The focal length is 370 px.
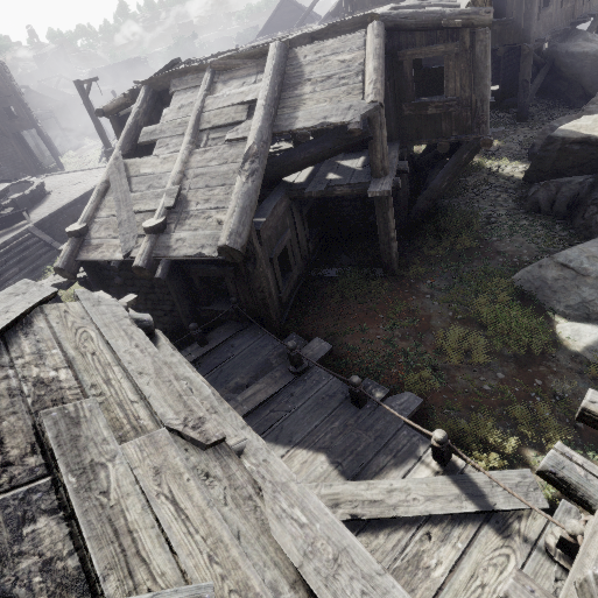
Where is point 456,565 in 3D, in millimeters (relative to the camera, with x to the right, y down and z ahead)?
(1871, 3185, 4902)

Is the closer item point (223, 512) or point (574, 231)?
point (223, 512)

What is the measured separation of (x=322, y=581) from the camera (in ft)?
7.72

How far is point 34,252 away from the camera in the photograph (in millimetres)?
14977

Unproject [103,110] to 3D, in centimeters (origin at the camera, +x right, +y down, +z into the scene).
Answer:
(-676, -652, 1196)

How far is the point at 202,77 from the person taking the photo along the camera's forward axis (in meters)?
9.95

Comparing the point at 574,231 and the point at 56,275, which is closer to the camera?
the point at 574,231

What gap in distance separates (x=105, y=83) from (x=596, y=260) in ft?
254

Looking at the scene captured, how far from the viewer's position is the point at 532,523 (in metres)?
5.11

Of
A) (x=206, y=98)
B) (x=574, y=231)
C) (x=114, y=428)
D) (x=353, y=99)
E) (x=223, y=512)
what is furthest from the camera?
(x=574, y=231)

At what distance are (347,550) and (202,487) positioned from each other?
3.37ft

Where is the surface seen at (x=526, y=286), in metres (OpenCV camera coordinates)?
(5.08, -0.33, 8.76)

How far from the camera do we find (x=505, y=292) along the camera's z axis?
28.1 ft

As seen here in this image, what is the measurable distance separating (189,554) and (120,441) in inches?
37.4

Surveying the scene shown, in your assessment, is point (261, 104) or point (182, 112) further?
point (182, 112)

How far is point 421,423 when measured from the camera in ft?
22.3

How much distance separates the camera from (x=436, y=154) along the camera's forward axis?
12.0 meters

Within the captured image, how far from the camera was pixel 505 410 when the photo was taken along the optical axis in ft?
21.8

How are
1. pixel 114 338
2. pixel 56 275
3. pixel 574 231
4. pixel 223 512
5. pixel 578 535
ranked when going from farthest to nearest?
pixel 56 275, pixel 574 231, pixel 578 535, pixel 114 338, pixel 223 512

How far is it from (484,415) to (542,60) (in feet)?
59.5

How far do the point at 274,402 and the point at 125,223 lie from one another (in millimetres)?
5390

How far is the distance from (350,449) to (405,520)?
121 centimetres

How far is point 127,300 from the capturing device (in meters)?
6.02
